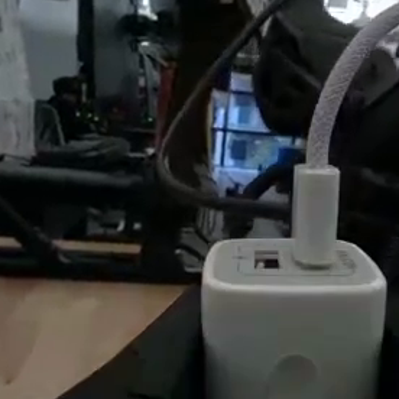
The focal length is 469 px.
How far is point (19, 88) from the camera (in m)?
2.375
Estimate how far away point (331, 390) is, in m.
0.078
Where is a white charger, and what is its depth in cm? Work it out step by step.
Position in the image: (292, 354)
Endpoints: (202, 326), (383, 326)
Size in pixels = 383 - 202 = 181 px
Physical size ≈ 3.1 cm
Distance = focal length * physical size / size in pixels = 469 * 3.1 / 181 = 8.0 cm
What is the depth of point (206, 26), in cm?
41.9
